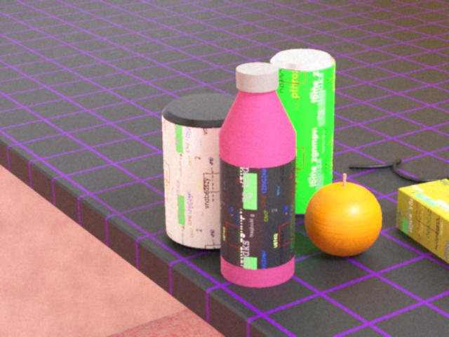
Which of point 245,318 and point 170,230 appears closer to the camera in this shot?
point 245,318

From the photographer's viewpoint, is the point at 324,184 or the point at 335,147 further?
the point at 335,147

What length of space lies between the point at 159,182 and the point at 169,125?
0.168m

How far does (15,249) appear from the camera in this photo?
196.7cm

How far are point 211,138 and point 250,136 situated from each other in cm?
6.2

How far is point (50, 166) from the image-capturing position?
0.995 meters

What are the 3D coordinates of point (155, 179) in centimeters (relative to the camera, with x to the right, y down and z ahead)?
(-6.4, 1.0, 96.2)

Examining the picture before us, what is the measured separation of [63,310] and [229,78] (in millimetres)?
967

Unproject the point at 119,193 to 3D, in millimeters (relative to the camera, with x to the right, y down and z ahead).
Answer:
(-94, 22, 933)

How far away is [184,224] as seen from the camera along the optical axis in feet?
2.679

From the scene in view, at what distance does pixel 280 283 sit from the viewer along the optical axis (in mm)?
773

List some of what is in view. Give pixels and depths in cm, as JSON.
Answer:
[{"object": "can", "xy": [309, 116], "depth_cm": 84.4}]

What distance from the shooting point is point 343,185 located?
0.800 m

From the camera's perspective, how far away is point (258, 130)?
727 mm

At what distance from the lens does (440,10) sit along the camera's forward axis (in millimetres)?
1553

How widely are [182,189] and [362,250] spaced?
0.480ft

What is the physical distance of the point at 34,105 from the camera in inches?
45.89

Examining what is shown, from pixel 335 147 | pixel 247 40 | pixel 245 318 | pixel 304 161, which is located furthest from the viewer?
pixel 247 40
